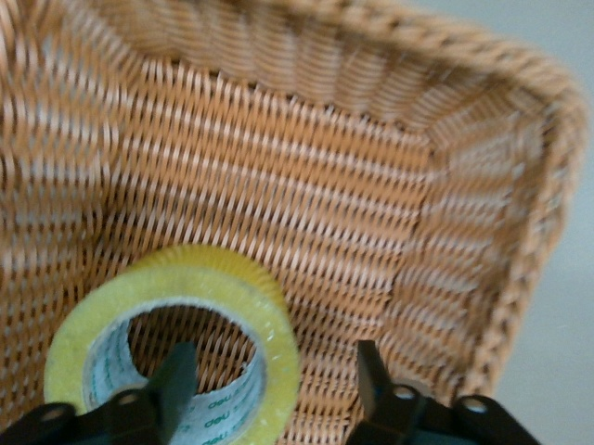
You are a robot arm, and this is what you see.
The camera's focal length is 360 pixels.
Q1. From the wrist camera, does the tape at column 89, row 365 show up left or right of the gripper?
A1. Left.

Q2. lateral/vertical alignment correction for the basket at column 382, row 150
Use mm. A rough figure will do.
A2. 56 millimetres to the right, 95 millimetres up.

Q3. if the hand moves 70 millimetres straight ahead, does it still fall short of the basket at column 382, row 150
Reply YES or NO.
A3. NO.

